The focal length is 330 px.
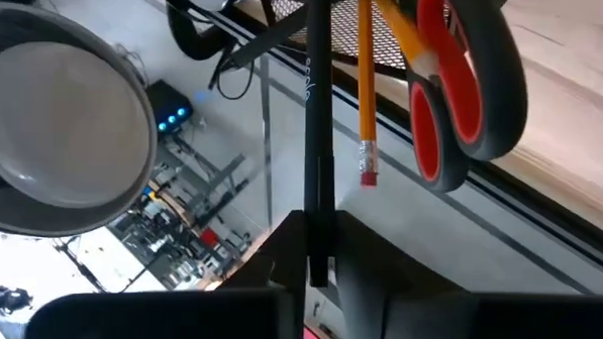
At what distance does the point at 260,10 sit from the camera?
0.338m

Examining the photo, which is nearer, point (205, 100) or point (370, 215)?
point (370, 215)

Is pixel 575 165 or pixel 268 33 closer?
pixel 268 33

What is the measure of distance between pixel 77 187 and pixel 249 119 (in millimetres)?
2578

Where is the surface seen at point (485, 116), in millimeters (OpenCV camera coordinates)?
(45, -13, 81)

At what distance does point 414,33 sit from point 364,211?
7.740 ft

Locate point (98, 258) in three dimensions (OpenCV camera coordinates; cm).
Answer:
(-234.9, 103.5, 371.5)

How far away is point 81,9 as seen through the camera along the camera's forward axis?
3530 mm

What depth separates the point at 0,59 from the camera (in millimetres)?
156

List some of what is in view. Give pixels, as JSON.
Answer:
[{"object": "black pen", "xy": [316, 138]}, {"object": "orange pencil", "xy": [364, 98]}]

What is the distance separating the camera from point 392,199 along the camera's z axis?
2.050 metres

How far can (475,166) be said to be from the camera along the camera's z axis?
29.2 centimetres

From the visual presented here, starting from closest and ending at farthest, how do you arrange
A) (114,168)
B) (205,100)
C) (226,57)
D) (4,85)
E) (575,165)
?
(4,85) → (114,168) → (575,165) → (226,57) → (205,100)

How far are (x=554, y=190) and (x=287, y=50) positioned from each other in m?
0.269

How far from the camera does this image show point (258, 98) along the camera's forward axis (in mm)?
2354

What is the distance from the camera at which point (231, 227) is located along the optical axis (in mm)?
4205

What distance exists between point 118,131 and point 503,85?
7.87 inches

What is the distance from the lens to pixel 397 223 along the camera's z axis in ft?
7.258
